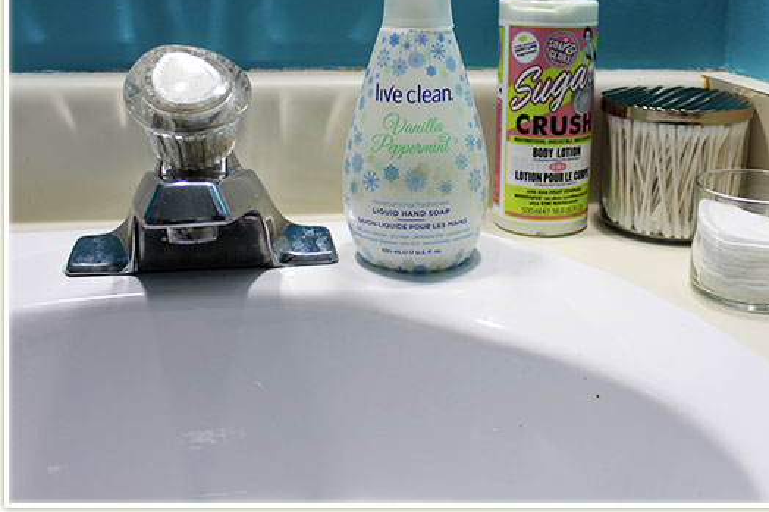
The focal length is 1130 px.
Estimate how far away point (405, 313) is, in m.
0.628
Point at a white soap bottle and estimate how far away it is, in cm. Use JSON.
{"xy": [414, 122], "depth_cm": 62.7}
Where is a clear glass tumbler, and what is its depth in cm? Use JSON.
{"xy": [755, 238], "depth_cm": 62.9}
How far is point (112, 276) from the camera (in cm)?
64.9
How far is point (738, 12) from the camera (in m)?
0.807
